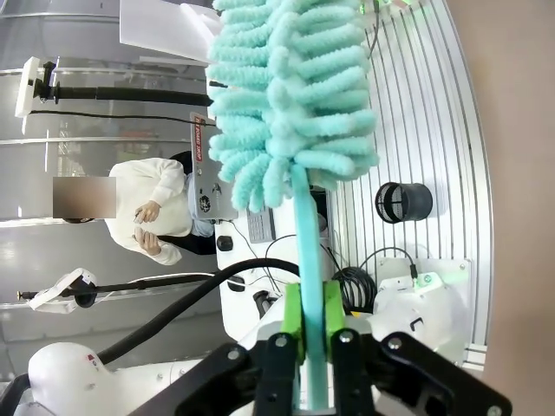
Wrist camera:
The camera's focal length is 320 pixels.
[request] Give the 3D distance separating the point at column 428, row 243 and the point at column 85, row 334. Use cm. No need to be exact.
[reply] 198
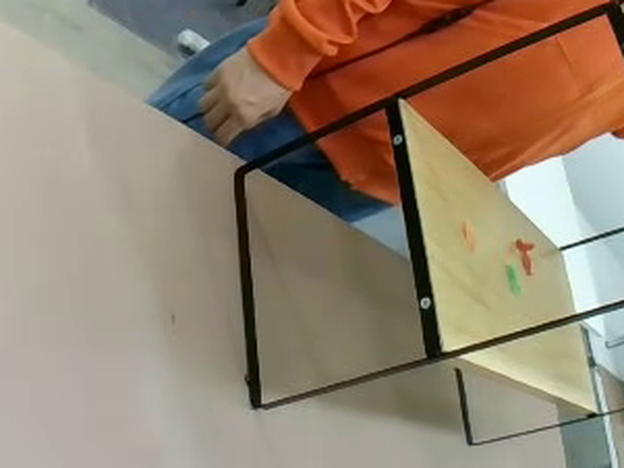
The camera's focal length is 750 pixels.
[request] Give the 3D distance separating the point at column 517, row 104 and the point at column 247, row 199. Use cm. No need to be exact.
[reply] 29
